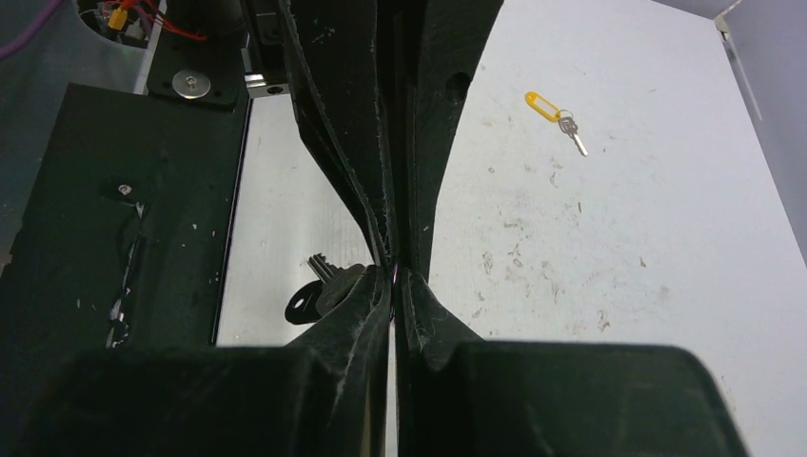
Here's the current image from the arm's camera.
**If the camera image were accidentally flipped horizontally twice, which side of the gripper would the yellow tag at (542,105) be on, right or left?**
right

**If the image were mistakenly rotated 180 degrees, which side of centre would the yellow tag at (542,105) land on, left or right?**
left

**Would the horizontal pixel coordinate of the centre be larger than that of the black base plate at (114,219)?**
yes

